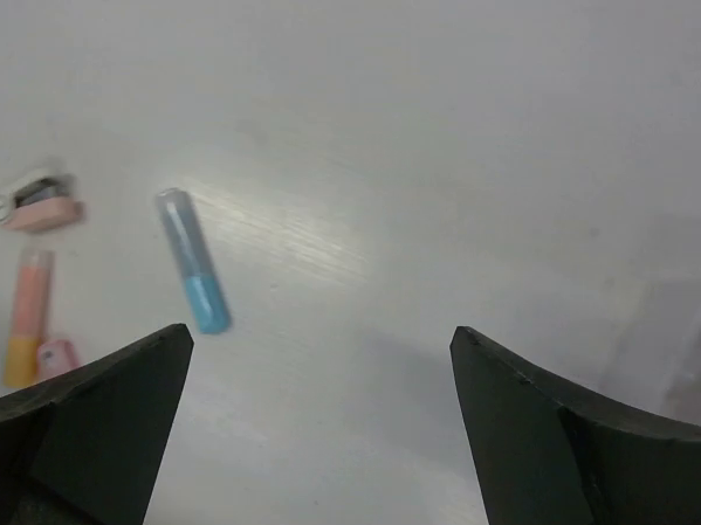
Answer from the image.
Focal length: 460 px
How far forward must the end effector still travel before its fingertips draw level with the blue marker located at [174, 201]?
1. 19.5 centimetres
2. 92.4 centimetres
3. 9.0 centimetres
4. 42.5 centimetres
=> 1.
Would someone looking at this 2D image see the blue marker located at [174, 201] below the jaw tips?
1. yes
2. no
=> 2.
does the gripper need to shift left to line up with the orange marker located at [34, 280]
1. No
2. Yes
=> 2.
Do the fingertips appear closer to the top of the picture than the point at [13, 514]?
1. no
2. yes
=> 2.
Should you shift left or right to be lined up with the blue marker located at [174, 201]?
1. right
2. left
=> 2.
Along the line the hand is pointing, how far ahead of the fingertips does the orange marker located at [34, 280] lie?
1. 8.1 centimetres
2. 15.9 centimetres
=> 2.
